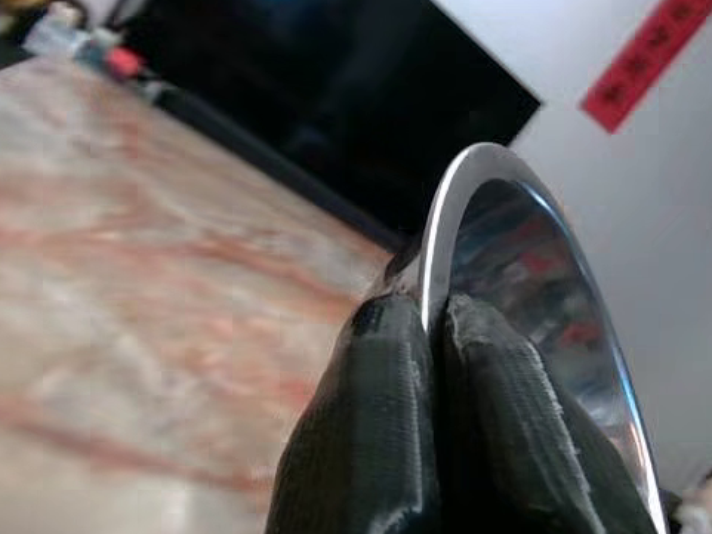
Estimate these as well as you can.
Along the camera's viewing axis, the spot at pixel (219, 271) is 55.5 centimeters out.
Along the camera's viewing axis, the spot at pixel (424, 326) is 8.7 centimeters out.
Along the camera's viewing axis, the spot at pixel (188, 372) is 38.8 centimeters out.
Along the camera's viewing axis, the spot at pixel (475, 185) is 14.3 centimeters out.
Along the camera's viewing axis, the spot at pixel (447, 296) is 9.8 centimeters out.
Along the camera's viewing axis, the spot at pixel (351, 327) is 8.2 centimeters out.
